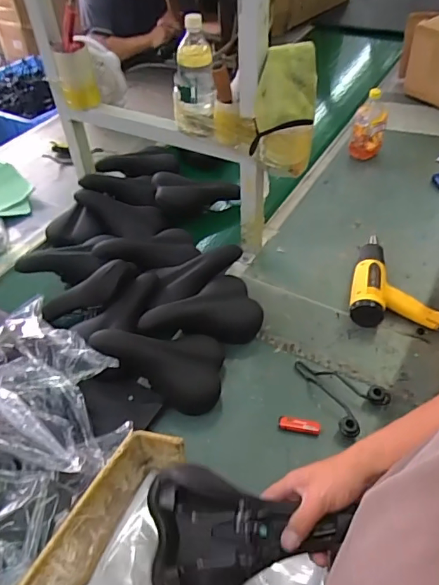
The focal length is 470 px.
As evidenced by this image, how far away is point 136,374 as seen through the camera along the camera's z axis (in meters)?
0.934

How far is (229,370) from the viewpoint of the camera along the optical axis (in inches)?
37.57

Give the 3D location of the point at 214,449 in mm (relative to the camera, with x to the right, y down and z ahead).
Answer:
(-9, 287, 852)

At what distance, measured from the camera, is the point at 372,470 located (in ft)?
1.736

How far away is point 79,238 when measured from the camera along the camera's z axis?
1.250 metres

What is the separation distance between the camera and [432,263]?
3.756 feet

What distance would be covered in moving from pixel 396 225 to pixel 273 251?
1.103 feet

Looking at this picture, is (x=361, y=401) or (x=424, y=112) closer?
(x=361, y=401)

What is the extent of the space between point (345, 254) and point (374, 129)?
0.470 meters

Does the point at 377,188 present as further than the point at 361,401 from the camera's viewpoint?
Yes

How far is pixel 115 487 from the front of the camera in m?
0.616

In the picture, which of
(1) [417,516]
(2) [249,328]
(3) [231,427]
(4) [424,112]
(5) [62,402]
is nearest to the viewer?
(1) [417,516]

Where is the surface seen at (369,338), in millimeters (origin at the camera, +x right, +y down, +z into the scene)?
(317, 97, 986)

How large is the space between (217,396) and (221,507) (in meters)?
0.369

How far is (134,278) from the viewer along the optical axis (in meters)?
1.050

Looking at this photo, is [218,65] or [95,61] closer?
[218,65]

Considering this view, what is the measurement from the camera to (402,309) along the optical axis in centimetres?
99.1

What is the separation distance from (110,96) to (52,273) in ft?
3.395

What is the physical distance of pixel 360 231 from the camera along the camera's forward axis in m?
1.210

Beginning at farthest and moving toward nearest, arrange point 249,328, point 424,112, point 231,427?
point 424,112
point 249,328
point 231,427

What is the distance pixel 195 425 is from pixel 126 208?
0.679 m

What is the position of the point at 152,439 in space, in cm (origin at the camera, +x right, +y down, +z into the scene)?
(-9.0, 19.7, 62.5)

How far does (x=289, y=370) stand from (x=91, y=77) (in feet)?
2.774
